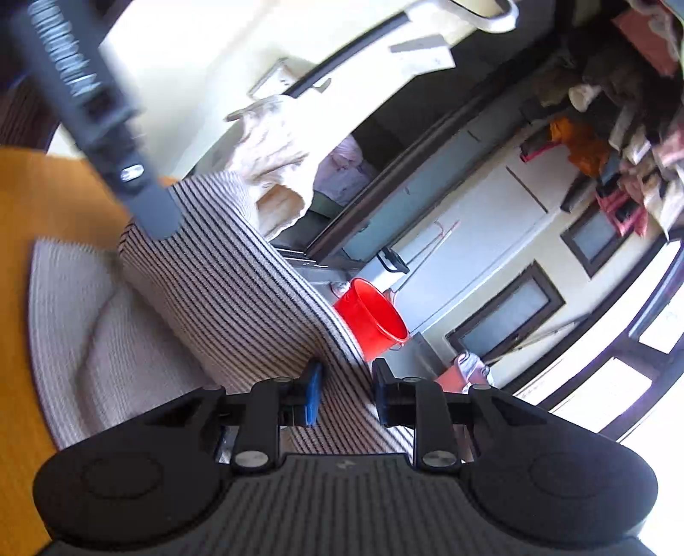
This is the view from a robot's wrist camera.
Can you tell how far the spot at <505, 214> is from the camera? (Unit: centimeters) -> 220.5 centimeters
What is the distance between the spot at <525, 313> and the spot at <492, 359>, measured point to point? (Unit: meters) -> 0.450 meters
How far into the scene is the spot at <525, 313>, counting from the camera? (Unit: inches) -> 87.1 inches
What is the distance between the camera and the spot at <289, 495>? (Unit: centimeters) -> 4.7 centimeters
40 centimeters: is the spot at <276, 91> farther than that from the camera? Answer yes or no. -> yes
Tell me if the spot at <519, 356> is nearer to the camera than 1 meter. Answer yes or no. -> no
